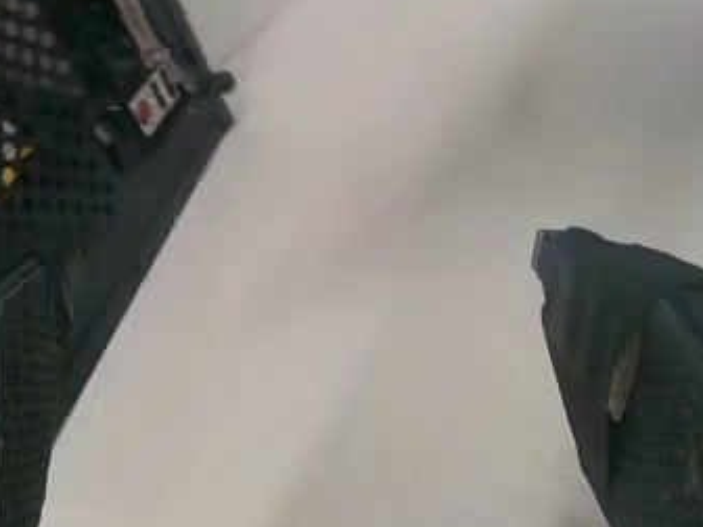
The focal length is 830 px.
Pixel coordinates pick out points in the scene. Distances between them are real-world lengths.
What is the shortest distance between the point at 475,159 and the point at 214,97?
0.390 feet

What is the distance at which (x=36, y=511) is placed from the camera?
0.087 metres

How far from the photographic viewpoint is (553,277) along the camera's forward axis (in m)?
0.104

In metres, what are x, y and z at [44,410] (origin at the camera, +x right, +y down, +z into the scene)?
(-0.034, 0.017, 0.090)

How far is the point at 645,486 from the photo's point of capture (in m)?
0.083

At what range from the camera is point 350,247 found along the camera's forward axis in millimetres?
264

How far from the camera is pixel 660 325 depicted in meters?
0.078

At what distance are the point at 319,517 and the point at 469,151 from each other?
0.136 m

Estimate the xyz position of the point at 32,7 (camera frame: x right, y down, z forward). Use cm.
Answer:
(-9.8, -7.9, 23.8)

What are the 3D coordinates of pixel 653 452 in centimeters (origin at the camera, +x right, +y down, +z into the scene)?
(2.7, 1.7, 8.1)

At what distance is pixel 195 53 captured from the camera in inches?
12.68

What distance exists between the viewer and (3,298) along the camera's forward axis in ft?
0.255

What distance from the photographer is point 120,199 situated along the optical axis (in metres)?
0.276

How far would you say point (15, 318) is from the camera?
8.0 cm
